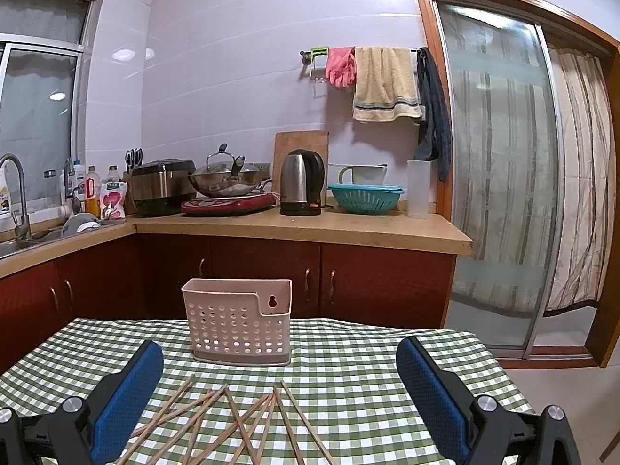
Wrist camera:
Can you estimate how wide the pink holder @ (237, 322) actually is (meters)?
Roughly 0.182 m.
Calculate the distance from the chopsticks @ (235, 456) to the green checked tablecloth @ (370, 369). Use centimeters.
Roughly 28.6 cm.
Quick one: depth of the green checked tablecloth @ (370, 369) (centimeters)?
Roughly 47.6 cm.
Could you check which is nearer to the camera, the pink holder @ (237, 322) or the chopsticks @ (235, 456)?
The chopsticks.
